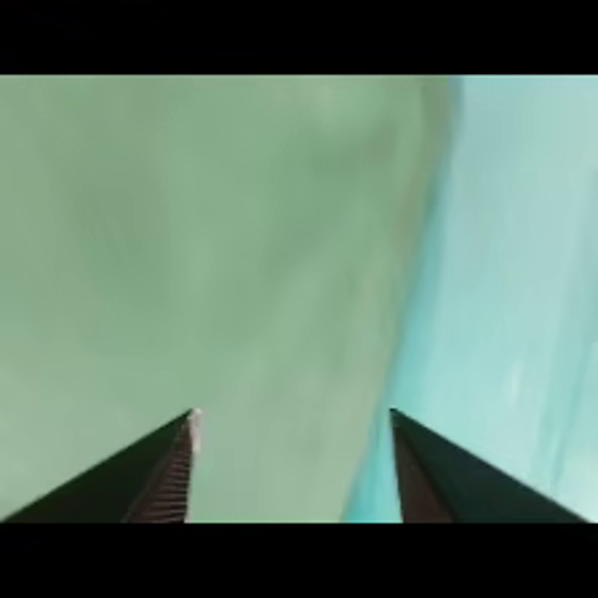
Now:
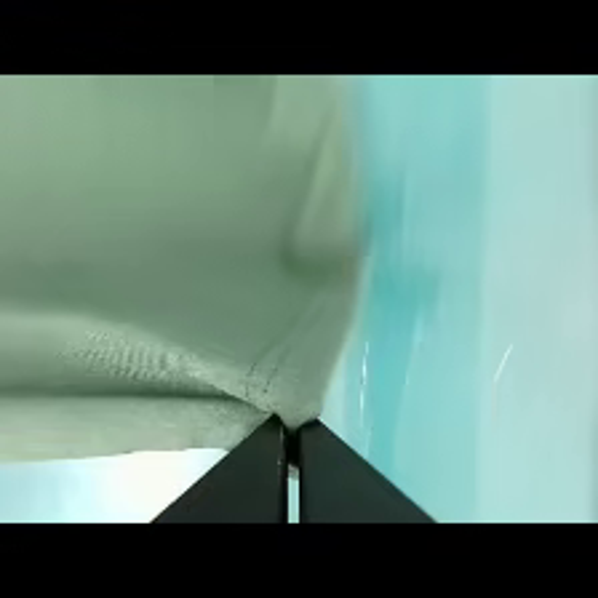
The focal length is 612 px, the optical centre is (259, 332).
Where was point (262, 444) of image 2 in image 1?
on the gripper
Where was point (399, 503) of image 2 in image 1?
on the gripper
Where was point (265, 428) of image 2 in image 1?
on the gripper
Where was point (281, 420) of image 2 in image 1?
on the gripper
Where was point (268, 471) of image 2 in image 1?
on the gripper
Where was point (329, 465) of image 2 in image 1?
on the gripper
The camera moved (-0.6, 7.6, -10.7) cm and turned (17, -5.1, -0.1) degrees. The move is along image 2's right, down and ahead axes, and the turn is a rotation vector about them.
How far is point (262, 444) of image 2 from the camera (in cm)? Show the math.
Same point in image 1: it moves with the camera, so can't triangulate
Estimated depth ≈ 14.2 cm
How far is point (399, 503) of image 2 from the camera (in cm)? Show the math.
Same point in image 1: it moves with the camera, so can't triangulate
Estimated depth ≈ 11.1 cm
